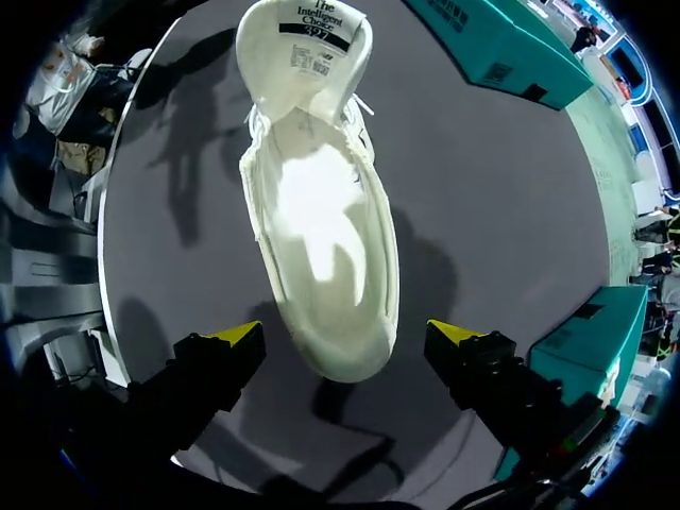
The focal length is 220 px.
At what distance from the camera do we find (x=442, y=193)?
0.219 meters

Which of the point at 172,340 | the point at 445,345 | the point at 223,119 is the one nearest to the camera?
the point at 445,345

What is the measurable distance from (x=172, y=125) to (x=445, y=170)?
14.62 inches

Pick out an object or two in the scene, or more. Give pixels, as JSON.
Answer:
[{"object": "shoe", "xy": [324, 211]}]

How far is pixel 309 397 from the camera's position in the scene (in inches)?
7.73

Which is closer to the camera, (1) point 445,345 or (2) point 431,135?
(1) point 445,345

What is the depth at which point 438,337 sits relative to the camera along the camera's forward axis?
0.095 metres

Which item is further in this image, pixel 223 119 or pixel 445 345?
pixel 223 119

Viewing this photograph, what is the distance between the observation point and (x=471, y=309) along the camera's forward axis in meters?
0.209

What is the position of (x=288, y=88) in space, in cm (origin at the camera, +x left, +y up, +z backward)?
(3.6, 9.9, -11.5)

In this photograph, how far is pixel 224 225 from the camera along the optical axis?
209 mm

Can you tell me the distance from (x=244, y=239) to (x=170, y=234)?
0.346ft

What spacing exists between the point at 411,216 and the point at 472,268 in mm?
88

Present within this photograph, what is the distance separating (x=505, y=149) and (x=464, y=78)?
13.3cm

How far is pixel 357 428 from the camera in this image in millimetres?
194

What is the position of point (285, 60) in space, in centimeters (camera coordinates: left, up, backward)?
(3.3, 10.3, -9.2)

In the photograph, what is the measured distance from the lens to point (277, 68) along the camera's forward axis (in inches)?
3.74

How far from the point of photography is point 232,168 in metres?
0.215
